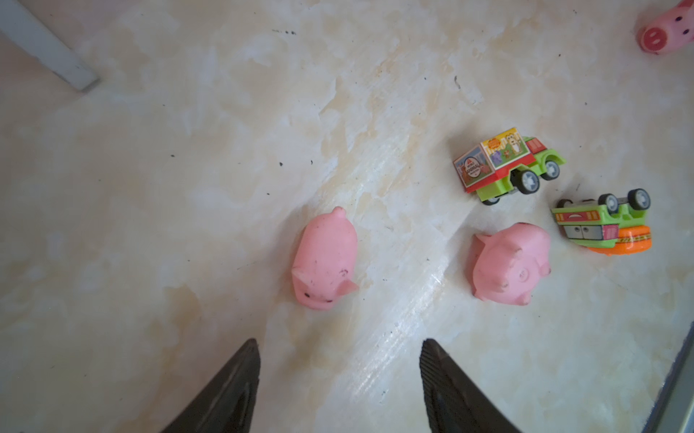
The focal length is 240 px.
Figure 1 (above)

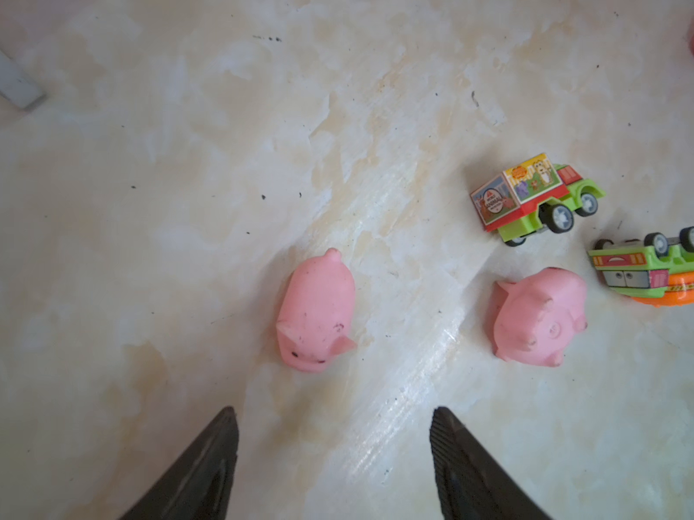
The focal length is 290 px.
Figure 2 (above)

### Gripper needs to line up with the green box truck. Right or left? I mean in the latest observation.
right

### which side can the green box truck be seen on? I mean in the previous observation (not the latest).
right

